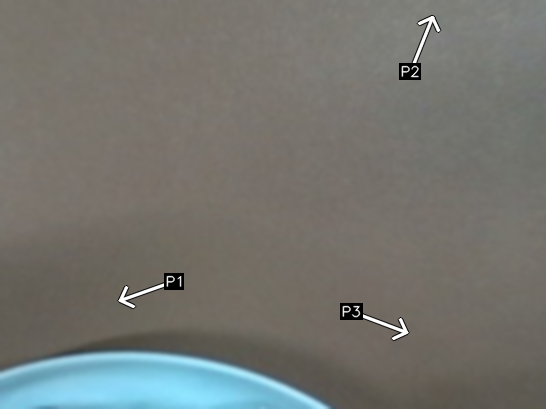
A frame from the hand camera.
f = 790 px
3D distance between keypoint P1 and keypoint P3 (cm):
7.6
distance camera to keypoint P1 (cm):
20.4
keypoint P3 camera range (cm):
21.2
